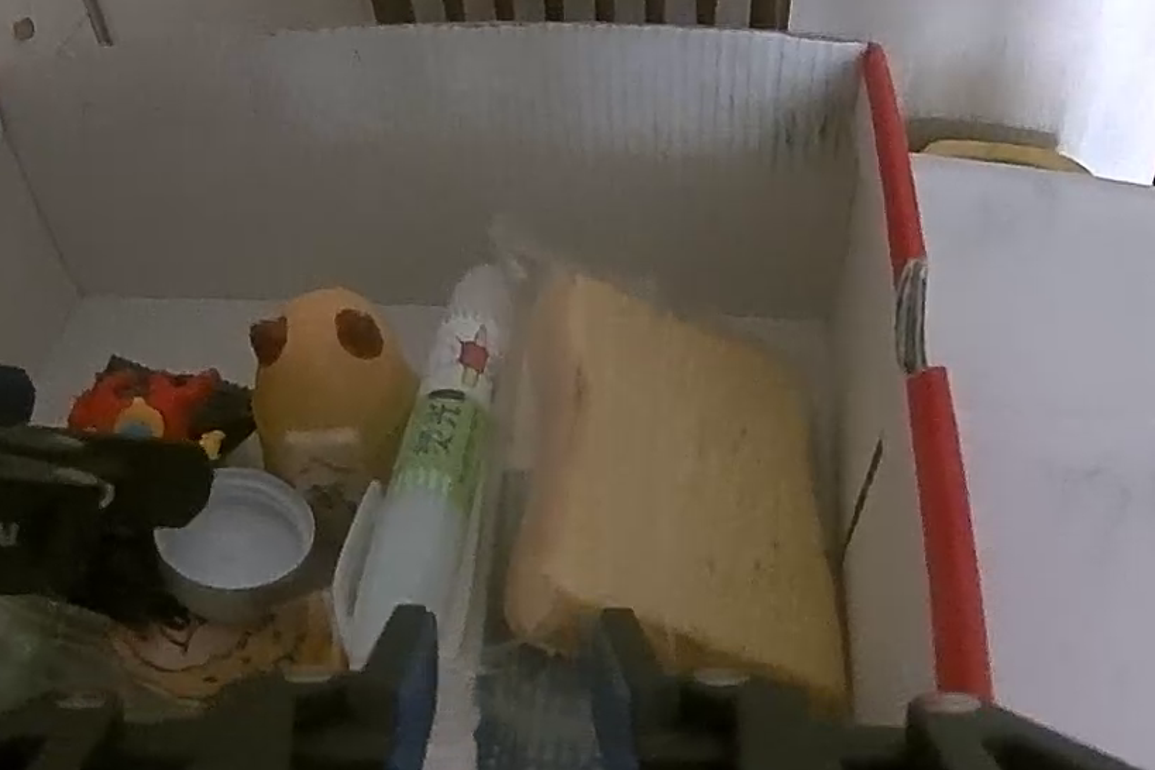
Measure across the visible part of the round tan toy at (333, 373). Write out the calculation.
Physical span ~ 5.0 cm
Edges: (330, 289), (338, 493)
Apparent span = sqrt((338 - 330)**2 + (493 - 289)**2) = 204 px
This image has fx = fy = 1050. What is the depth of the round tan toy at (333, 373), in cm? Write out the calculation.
Depth = focal length * physical span / apparent span = 1050 * 5.0 / 204 = 25.7 cm
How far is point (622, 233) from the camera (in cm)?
31.2
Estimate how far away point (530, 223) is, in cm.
31.5
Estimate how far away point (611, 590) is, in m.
0.20
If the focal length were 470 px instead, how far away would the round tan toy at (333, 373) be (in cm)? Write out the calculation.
Depth = focal length * physical span / apparent span = 470 * 5.0 / 204 = 11.5 cm
